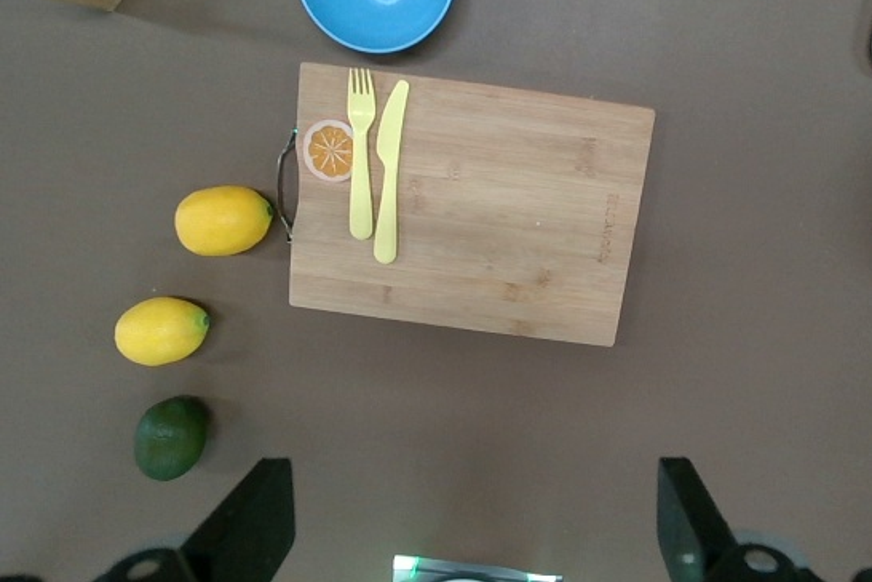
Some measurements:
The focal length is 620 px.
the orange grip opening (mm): 46
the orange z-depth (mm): 577
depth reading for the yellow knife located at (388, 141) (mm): 577
